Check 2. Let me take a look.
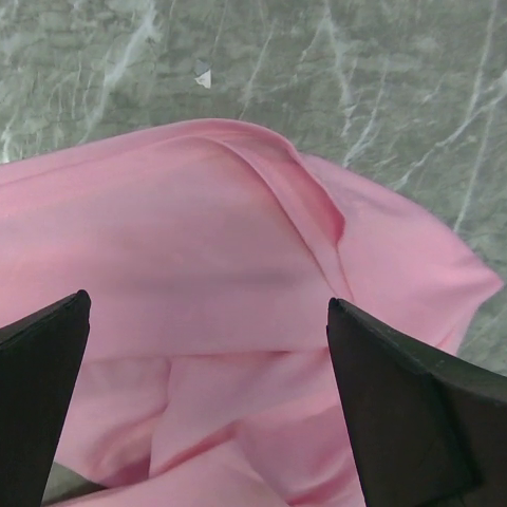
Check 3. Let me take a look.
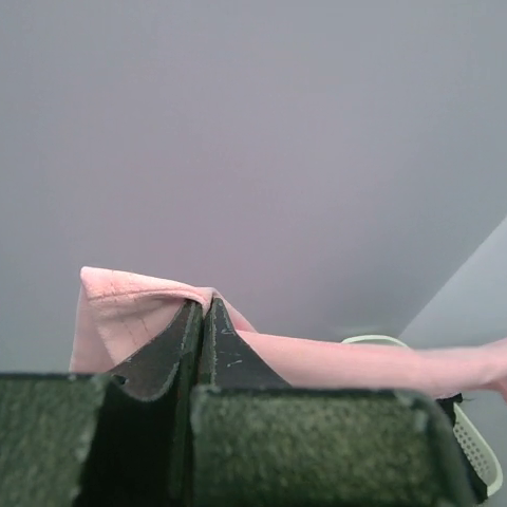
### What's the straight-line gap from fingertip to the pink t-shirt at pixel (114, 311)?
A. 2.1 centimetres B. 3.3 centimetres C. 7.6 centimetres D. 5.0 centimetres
B.

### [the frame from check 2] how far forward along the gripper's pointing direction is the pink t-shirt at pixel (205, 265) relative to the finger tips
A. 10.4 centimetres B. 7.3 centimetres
B.

